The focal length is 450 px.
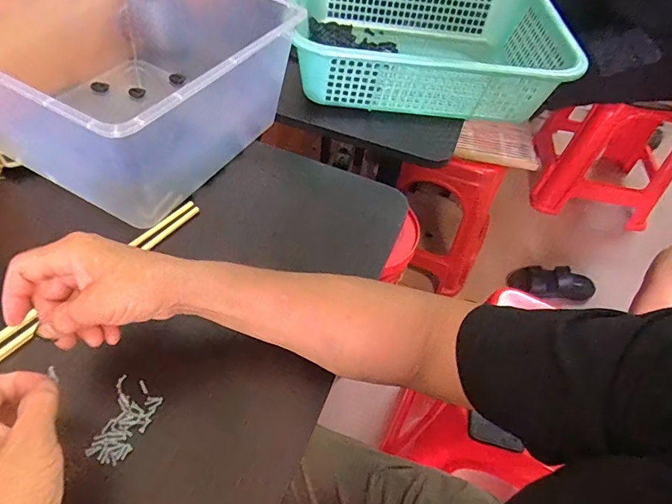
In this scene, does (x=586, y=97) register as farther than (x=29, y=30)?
Yes

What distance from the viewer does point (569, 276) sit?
1413mm

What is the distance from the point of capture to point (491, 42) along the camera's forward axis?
0.765m

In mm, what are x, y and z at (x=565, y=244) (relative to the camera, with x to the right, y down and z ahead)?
(902, -30, 1797)

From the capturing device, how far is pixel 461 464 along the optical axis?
717mm

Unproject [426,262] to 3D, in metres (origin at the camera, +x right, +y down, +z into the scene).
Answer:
(0.256, 0.029, 1.286)

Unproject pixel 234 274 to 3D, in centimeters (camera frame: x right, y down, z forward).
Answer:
(-7.7, 1.7, 33.5)

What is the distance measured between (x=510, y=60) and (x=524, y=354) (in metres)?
0.578

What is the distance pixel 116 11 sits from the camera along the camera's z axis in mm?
601

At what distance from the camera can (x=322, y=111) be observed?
2.021 ft

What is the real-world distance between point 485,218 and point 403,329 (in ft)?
3.150

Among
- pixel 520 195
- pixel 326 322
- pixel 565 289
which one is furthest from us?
pixel 520 195

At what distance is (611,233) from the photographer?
1.751 m

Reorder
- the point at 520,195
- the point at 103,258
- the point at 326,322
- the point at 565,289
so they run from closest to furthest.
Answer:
the point at 103,258 → the point at 326,322 → the point at 565,289 → the point at 520,195

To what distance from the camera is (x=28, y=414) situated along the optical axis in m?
0.265

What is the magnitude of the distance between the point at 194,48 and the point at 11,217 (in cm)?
33.8

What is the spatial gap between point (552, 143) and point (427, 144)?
5.208 ft

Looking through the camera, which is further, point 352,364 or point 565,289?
point 565,289

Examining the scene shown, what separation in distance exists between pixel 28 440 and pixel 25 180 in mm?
343

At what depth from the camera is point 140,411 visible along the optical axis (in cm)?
34.3

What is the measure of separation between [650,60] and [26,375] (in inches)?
56.53

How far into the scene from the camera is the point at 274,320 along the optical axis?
0.342m

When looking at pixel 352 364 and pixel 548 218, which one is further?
pixel 548 218
